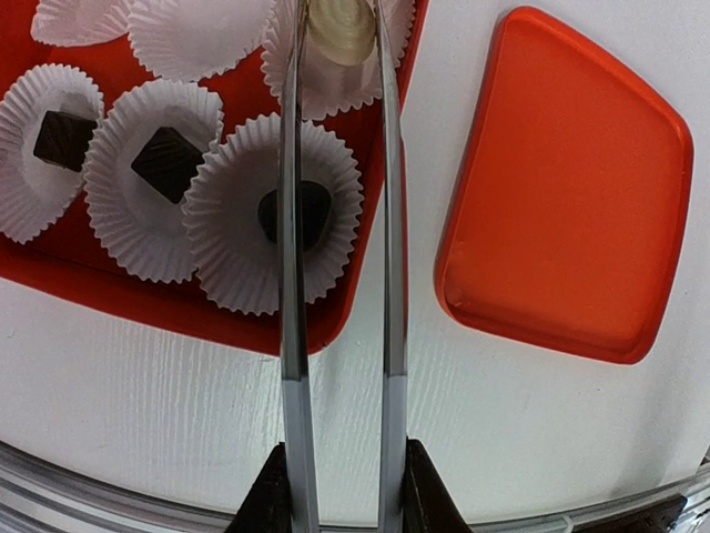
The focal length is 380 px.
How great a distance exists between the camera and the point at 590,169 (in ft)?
0.632

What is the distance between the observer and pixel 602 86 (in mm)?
187

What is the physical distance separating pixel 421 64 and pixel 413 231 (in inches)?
3.39

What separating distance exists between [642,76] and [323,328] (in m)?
0.278

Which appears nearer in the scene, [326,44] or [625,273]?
[326,44]

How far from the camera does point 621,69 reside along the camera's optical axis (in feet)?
0.598

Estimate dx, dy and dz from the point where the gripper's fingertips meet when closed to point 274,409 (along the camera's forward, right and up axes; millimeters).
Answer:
(93, -37, -22)

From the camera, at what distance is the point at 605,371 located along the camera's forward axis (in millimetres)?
217

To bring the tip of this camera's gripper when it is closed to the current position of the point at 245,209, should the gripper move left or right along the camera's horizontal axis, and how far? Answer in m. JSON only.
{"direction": "left", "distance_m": 0.043}

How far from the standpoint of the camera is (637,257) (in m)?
0.207

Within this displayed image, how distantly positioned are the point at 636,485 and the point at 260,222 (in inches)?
15.64

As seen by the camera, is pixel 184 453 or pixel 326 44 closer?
pixel 326 44

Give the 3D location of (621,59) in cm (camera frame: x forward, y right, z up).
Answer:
(18.8, 19.0, 14.3)

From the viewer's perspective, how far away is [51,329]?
16.3 centimetres

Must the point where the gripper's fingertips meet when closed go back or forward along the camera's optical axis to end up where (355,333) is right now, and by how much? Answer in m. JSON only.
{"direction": "forward", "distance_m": 0.093}

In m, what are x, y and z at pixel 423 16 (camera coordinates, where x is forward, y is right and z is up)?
(0.127, 0.030, 0.099)

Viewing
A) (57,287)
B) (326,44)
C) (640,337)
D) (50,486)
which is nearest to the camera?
(57,287)

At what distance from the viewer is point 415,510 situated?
2.65 inches

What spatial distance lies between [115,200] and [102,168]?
1.6 centimetres

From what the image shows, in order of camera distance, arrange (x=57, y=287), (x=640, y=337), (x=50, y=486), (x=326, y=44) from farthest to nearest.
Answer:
(x=640, y=337), (x=50, y=486), (x=326, y=44), (x=57, y=287)

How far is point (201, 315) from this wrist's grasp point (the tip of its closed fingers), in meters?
0.078

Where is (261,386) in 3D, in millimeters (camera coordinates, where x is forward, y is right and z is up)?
(184, -44, -61)

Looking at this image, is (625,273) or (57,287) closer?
(57,287)

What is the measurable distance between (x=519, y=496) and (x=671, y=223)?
0.749 ft

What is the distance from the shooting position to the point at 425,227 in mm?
184

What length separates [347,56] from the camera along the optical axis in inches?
5.61

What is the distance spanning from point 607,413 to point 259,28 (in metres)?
0.329
